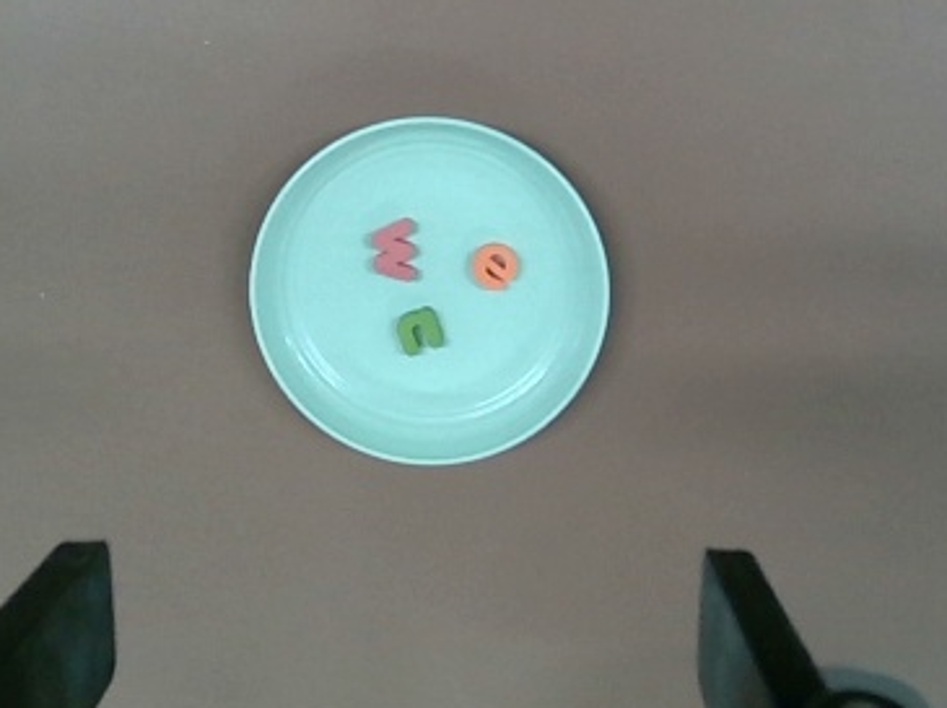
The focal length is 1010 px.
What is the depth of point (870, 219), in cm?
56.9
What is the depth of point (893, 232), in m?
0.570
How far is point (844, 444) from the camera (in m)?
0.592
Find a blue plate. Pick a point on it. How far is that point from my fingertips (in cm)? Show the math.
Where the fingertips would meet: pixel (415, 571), depth ≈ 16.4 cm
Blue plate: pixel (431, 260), depth ≈ 57.5 cm
Forward = object depth − fingertip depth = 57.5 − 16.4 = 41.1 cm
Right of the fingertips ≈ -1.7 cm
Down from the fingertips ≈ -2.9 cm
Distance = √(forward² + right² + down²) = √(41.1² + (-1.7)² + (-2.9)²) = 41.2 cm
